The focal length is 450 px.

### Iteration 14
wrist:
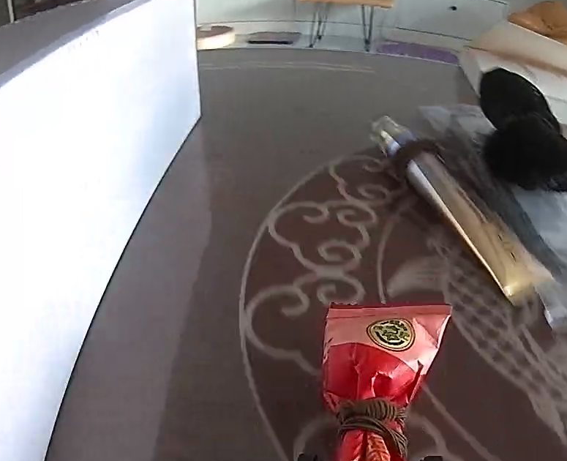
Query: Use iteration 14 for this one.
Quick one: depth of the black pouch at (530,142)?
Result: approx. 19.6 centimeters
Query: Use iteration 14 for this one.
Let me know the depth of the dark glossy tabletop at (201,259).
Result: approx. 18.6 centimeters

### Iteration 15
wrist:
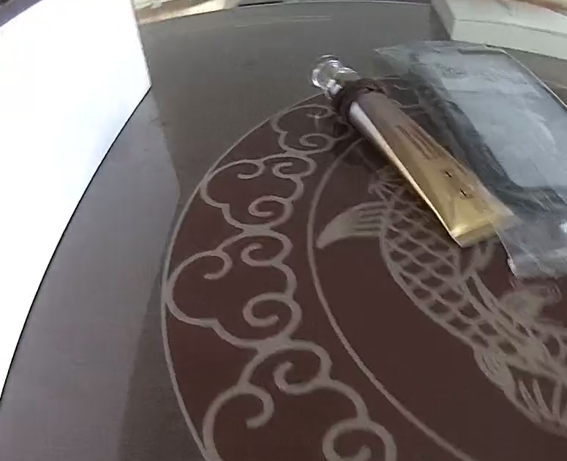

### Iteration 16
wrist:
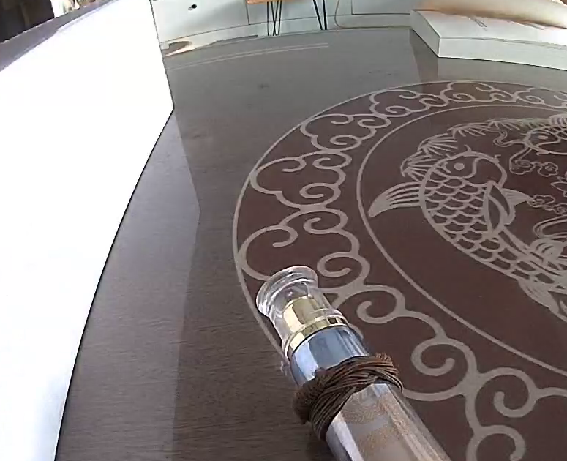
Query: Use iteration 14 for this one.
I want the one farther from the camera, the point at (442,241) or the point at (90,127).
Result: the point at (442,241)
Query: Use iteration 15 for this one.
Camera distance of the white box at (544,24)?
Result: approx. 31.4 centimeters
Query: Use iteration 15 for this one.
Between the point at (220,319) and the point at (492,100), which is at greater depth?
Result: the point at (492,100)
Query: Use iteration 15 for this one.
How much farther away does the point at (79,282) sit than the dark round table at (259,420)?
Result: approx. 5.2 centimeters
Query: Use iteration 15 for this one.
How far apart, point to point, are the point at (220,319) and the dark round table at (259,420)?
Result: approx. 4.0 centimeters
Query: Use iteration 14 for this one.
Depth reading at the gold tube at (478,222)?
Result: approx. 18.8 centimeters
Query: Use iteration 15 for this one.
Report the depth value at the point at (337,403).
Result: approx. 12.2 centimeters
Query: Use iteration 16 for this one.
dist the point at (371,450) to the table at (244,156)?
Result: approx. 18.3 centimeters
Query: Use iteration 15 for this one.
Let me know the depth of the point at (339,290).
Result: approx. 15.2 centimeters
